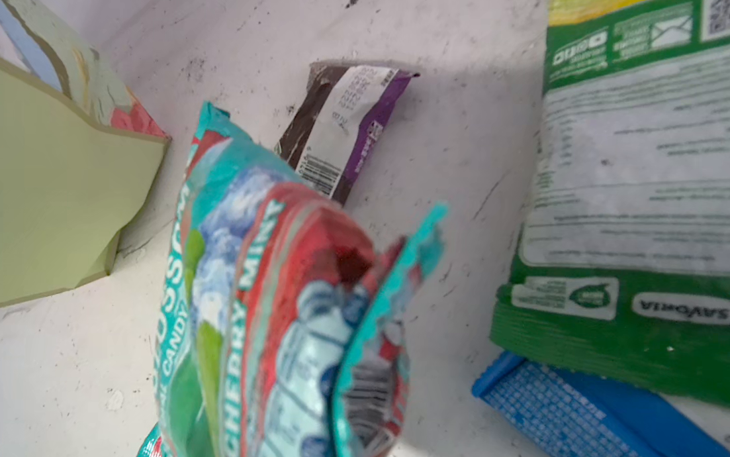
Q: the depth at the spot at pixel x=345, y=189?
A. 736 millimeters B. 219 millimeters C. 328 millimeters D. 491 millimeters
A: B. 219 millimeters
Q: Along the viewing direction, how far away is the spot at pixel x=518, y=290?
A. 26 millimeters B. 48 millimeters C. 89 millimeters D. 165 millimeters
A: D. 165 millimeters
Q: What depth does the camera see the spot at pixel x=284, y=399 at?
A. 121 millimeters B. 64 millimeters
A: B. 64 millimeters
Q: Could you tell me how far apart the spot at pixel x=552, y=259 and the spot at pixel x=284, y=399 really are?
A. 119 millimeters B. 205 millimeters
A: A. 119 millimeters
